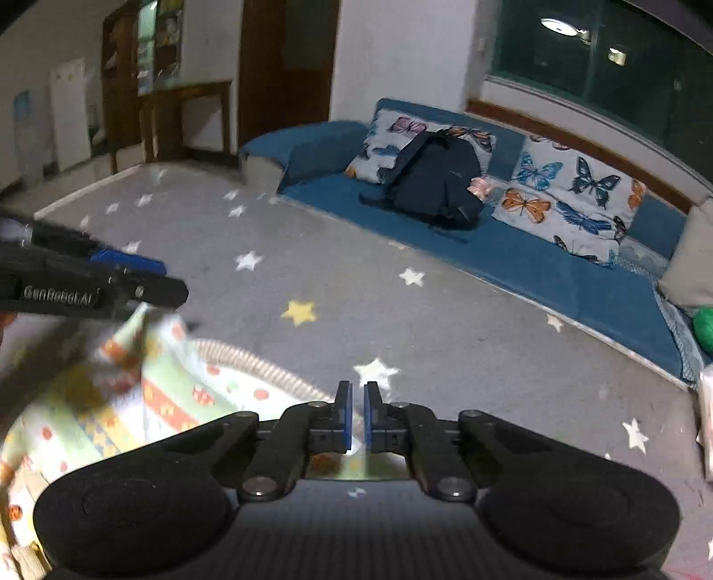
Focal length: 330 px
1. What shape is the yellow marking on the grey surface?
A star
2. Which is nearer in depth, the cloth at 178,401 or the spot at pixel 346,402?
spot at pixel 346,402
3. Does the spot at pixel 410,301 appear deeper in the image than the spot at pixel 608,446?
yes
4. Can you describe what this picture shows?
A black gripper is in front of a colourful patterned cloth in a room with a grey star-patterned surface and a blue sofa holding printed cushions.
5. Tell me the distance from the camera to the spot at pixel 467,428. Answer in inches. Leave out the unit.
3.3
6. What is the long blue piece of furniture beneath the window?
A sofa
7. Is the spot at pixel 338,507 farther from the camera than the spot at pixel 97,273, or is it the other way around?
spot at pixel 97,273
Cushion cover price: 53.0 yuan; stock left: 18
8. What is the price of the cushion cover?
53.0 yuan
